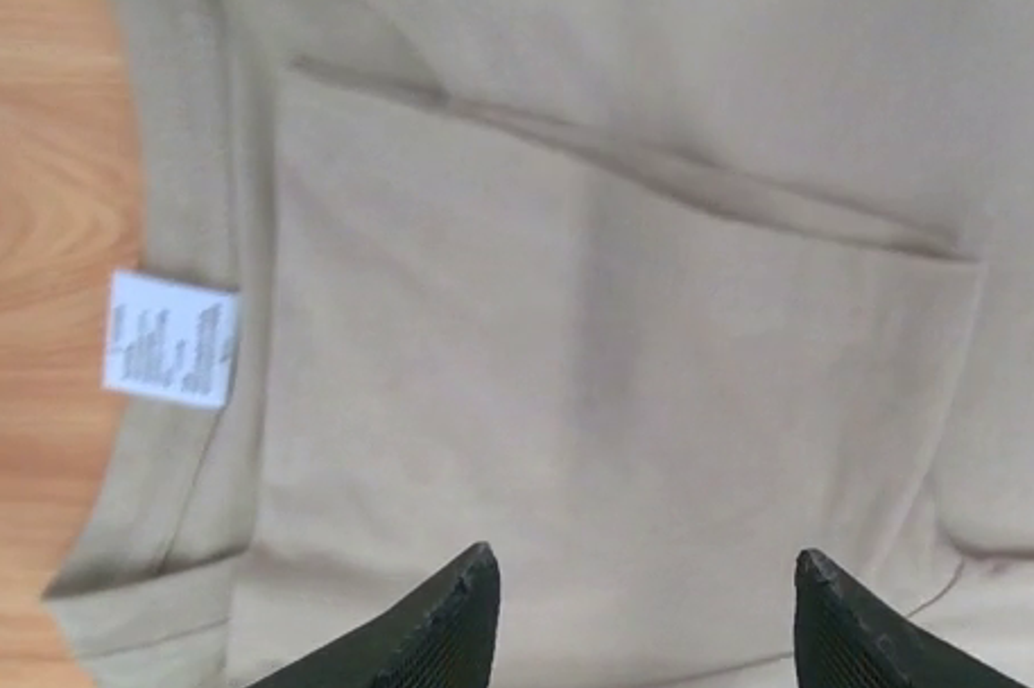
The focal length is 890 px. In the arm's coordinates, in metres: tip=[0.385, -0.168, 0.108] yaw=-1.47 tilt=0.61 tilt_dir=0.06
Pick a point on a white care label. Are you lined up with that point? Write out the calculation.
White care label: at (170, 331)
Spot straight below the gripper: (637, 443)
Error right in the image ~ -0.121 m
Error up in the image ~ 0.030 m
Image right, in the arm's axes = (cos(yaw), sin(yaw)) = (cos(-1.47), sin(-1.47)) = (0.101, -0.995)
Image up, in the arm's axes = (-sin(yaw), cos(yaw)) = (0.995, 0.101)
Move = error right * image right + error up * image up = -0.121 * (0.101, -0.995) + 0.030 * (0.995, 0.101) = (0.018, 0.123) m
New position = tip + move = (0.385, -0.168) + (0.018, 0.123) = (0.403, -0.045) m
Length of the move = sqrt(0.018**2 + 0.123**2) = 0.124 m
Lined up (within 0.02 m)? 0.124 >= 0.02, so no
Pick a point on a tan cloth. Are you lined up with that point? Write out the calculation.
Tan cloth: at (602, 213)
Spot straight below the gripper: (637, 443)
Error right in the image ~ -0.009 m
Error up in the image ~ 0.060 m
Image right, in the arm's axes = (cos(yaw), sin(yaw)) = (cos(-1.47), sin(-1.47)) = (0.101, -0.995)
Image up, in the arm's axes = (-sin(yaw), cos(yaw)) = (0.995, 0.101)
Move = error right * image right + error up * image up = -0.009 * (0.101, -0.995) + 0.060 * (0.995, 0.101) = (0.059, 0.015) m
New position = tip + move = (0.385, -0.168) + (0.059, 0.015) = (0.444, -0.153) m
Length of the move = sqrt(0.059**2 + 0.015**2) = 0.061 m
Lined up (within 0.02 m)? 0.061 >= 0.02, so no
